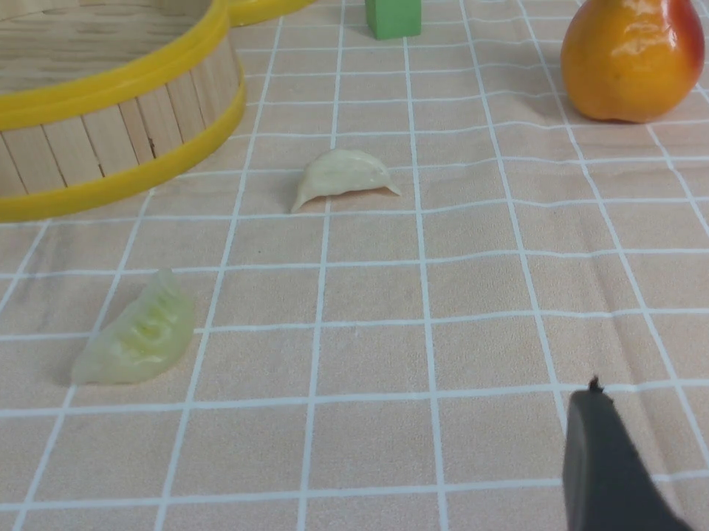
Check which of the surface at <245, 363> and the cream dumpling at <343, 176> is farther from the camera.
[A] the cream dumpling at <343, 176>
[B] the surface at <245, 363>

A

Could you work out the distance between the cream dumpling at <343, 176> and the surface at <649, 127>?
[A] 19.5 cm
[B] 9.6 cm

A

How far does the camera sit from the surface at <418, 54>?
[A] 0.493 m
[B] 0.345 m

A

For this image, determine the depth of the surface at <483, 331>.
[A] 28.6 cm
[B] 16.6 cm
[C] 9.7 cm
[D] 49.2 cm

A

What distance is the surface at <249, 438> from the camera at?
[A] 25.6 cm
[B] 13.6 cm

A

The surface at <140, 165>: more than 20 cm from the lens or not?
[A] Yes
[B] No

A

